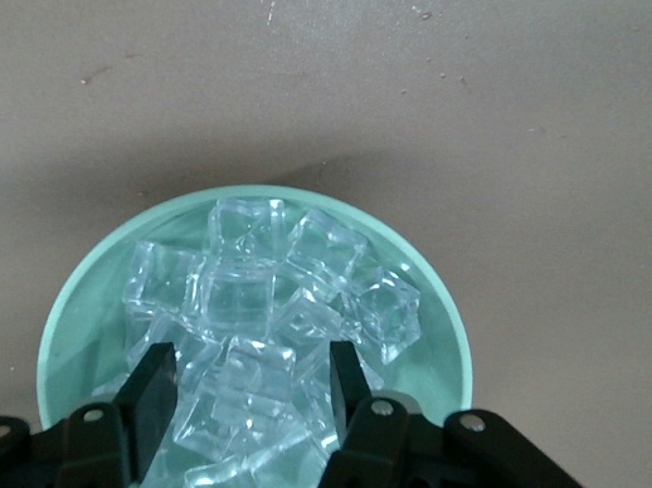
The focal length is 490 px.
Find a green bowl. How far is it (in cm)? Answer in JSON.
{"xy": [81, 355], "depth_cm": 16.1}
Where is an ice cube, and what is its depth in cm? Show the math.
Position in the image: (164, 273)
Edges: (153, 316), (172, 247)
Size in pixels = sqrt((172 - 153)^2 + (316 - 247)^2) = 72 px
Physical size: about 2.6 cm
Distance from the camera = focal length * physical size / size in pixels = 490 * 2.6 / 72 = 17.7 cm
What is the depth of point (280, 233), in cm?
17.1
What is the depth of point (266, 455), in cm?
17.4
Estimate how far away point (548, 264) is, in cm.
19.6
